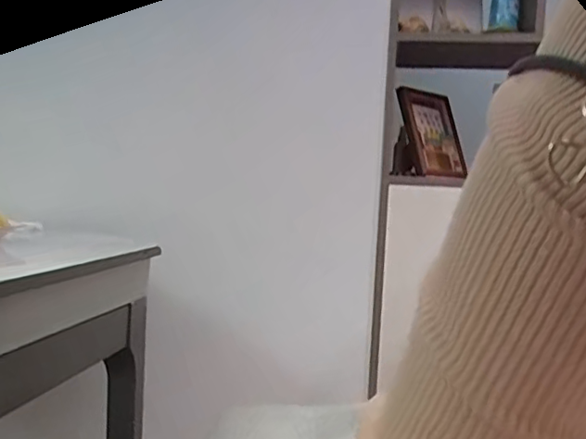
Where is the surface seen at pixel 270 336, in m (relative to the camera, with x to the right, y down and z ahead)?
(-0.059, 0.306, 1.504)

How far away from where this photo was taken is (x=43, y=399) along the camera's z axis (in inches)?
31.89

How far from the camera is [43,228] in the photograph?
1.046 metres

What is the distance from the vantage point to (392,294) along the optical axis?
1.244m

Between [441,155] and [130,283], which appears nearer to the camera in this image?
[130,283]

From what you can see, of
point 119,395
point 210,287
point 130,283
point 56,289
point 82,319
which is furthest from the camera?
point 210,287

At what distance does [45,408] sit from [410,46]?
3.200 ft

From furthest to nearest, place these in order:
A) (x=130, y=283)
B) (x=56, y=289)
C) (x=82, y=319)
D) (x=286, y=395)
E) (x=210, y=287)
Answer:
1. (x=286, y=395)
2. (x=210, y=287)
3. (x=130, y=283)
4. (x=82, y=319)
5. (x=56, y=289)

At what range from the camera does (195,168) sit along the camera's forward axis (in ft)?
3.193

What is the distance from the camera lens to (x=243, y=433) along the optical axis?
0.904 metres

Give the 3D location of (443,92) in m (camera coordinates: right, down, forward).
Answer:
(0.366, -0.310, 1.403)

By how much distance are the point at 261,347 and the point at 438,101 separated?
30.12 inches

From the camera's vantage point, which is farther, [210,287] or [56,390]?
[210,287]

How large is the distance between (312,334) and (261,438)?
713 mm

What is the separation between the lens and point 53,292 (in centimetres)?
75.3

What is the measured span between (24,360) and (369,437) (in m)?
0.586

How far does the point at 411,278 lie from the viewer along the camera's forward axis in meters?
1.279

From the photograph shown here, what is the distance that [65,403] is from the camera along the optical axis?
88.4 cm

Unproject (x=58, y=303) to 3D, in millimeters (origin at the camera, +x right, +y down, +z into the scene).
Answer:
(-316, 113, 779)

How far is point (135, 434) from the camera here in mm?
1252

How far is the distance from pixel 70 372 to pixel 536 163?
811 millimetres

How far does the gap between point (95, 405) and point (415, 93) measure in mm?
950

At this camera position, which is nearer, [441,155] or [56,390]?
[56,390]
